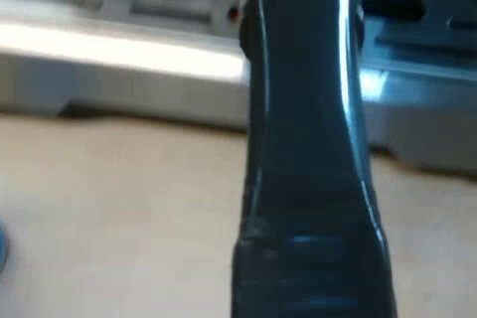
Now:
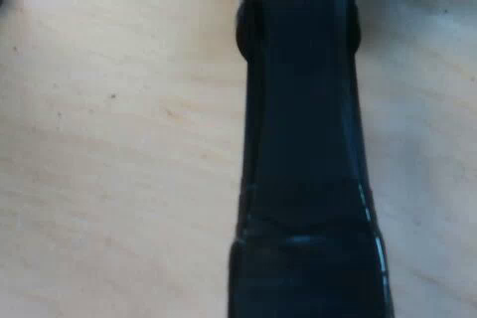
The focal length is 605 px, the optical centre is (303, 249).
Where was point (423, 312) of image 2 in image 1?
out of view
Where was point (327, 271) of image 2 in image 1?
moved
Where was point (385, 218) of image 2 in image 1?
out of view
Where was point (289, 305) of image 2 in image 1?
moved
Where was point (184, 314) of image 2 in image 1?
out of view
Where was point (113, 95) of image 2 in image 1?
out of view
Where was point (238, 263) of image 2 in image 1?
on the gripper
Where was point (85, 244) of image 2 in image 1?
out of view
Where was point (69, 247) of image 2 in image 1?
out of view
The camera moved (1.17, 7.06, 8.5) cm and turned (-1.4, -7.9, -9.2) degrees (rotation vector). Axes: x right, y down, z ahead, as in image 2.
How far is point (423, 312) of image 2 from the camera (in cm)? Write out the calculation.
Same point in image 1: out of view, so can't triangulate
Estimated depth ≈ 16.9 cm
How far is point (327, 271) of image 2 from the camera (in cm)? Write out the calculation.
Same point in image 1: it moved, so can't triangulate
Estimated depth ≈ 9.3 cm
